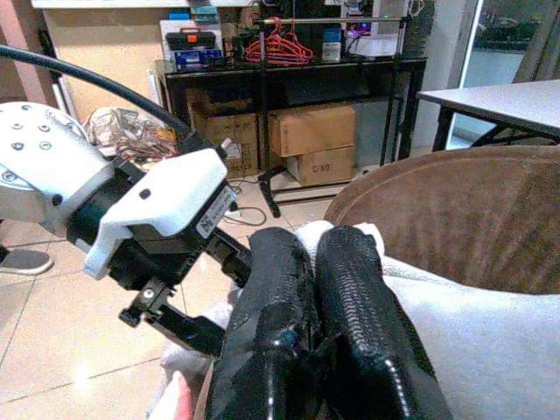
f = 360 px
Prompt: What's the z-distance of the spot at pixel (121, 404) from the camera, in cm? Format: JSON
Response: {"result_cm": 89.8}

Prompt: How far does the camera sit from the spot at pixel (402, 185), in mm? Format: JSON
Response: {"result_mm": 621}

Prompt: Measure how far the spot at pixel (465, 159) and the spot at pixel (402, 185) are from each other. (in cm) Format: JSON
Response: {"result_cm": 11.1}

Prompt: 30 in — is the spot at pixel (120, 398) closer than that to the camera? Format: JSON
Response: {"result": false}

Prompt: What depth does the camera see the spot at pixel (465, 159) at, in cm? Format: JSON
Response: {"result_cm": 59.8}

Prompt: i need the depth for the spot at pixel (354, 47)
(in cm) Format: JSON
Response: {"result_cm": 173.5}

